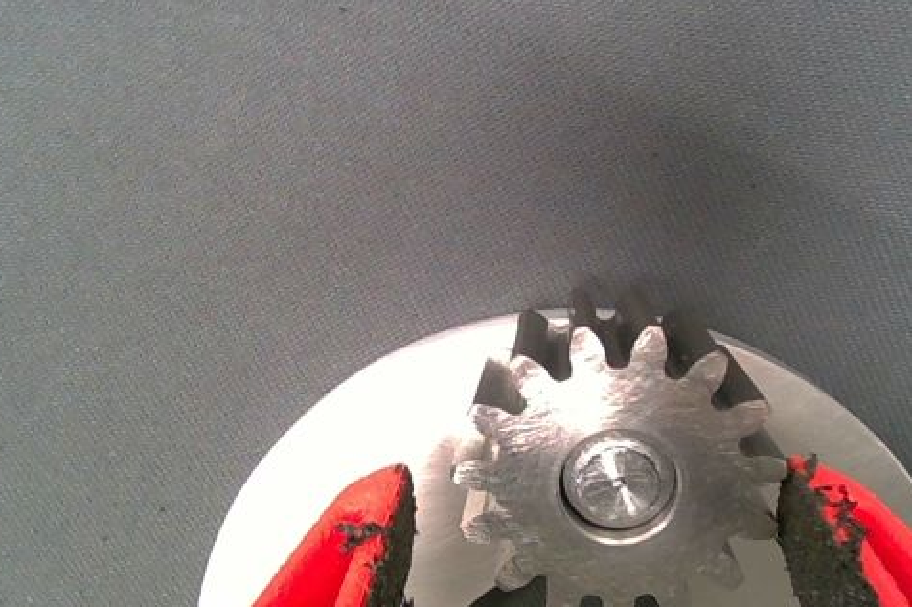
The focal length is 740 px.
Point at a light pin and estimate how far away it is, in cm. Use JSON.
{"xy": [615, 483], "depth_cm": 9.2}
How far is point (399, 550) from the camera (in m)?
0.084
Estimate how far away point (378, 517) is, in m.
0.081
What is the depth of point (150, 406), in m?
0.129
